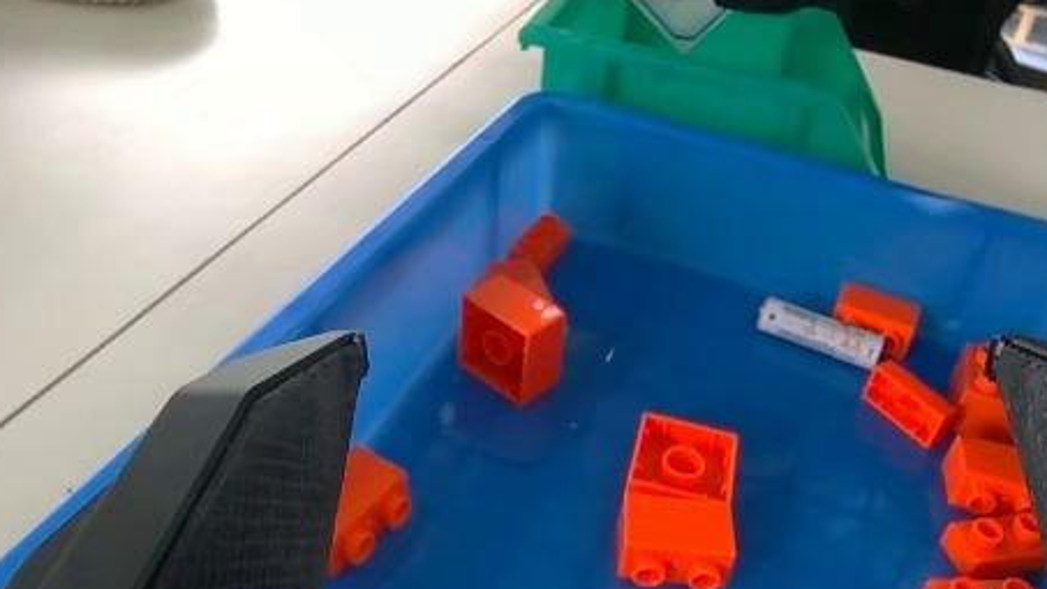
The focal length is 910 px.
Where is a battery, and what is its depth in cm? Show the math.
Pixel: (819, 333)
Edge pixels: (760, 312), (882, 355)
Size in pixels = sqrt((882 - 760)^2 + (355 - 312)^2) = 129 px
True size: about 4.6 cm
Depth = focal length * true size / size in pixels = 910 * 4.6 / 129 = 32.4 cm
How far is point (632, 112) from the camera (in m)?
0.358
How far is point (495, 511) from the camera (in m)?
0.261
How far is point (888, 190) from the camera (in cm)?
33.7
